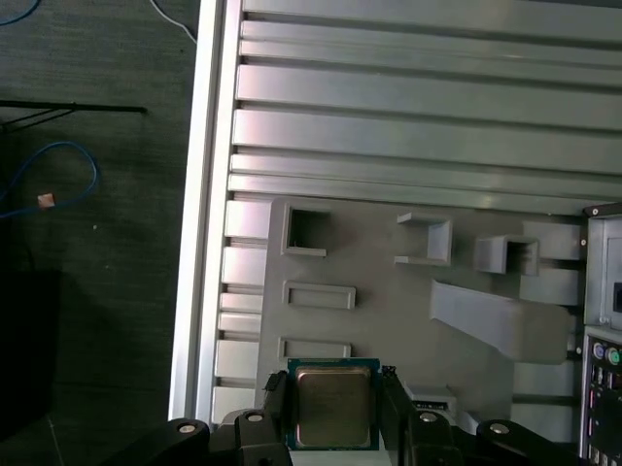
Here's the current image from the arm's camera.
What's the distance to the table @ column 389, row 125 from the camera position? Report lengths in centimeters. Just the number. 33.7
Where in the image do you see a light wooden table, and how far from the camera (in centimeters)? no light wooden table visible
